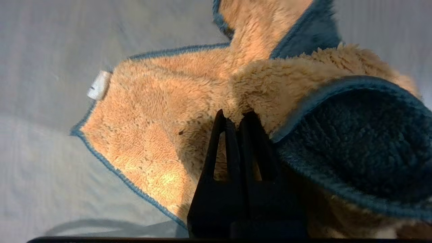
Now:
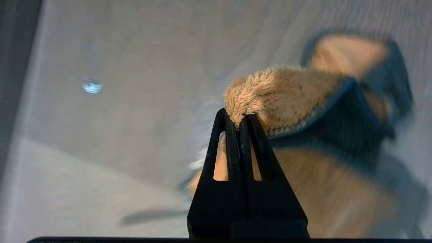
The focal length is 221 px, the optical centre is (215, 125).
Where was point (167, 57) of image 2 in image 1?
out of view
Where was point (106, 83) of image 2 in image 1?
out of view
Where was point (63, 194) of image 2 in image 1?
out of view
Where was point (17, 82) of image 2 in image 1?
out of view
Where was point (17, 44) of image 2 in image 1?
out of view
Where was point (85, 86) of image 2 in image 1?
out of view
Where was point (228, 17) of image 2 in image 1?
out of view
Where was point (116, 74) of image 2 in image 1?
out of view
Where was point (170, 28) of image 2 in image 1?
out of view
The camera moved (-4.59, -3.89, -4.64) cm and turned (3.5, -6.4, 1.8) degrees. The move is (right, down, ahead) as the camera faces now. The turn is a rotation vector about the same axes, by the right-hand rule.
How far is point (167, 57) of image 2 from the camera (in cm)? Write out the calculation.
Match in image 1: out of view, so can't triangulate
Estimated depth ≈ 21.6 cm
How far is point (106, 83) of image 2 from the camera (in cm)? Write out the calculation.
Match in image 1: out of view, so can't triangulate
Estimated depth ≈ 24.1 cm
